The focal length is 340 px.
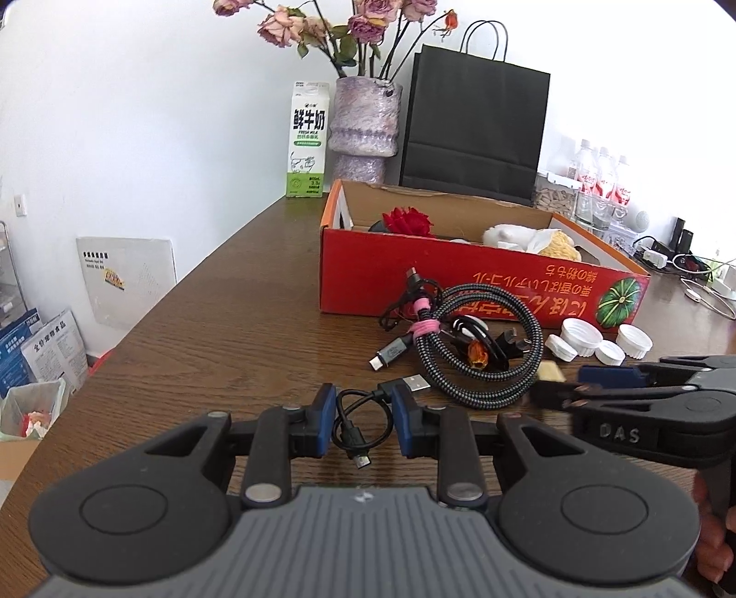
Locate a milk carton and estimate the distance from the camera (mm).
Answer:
(307,138), 579 mm

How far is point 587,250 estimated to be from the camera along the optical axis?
0.37m

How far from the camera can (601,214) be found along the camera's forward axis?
540mm

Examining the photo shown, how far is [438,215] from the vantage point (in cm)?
45.3

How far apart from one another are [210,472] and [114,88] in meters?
1.02

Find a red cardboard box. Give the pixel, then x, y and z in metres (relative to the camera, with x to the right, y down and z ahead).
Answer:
[396, 272], at (0.023, -0.026, 0.250)

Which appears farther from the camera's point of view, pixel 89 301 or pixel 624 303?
pixel 89 301

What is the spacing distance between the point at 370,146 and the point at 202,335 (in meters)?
0.46

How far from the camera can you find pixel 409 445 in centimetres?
9.9

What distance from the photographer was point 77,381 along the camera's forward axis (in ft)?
3.11

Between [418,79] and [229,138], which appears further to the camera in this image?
[229,138]

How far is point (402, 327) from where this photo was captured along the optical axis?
10.43 inches

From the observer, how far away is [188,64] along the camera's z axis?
57.3 centimetres

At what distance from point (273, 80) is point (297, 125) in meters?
0.17

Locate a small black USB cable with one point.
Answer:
[354,423]

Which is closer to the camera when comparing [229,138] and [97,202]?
[229,138]

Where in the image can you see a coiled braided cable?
(483, 341)

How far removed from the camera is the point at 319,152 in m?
0.60

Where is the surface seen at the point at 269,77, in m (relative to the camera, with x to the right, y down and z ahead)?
(-0.205, -0.495, 0.599)

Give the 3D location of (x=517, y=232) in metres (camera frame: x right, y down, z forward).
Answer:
(0.189, -0.093, 0.390)

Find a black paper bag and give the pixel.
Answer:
(474, 124)

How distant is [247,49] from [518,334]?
30.00 inches
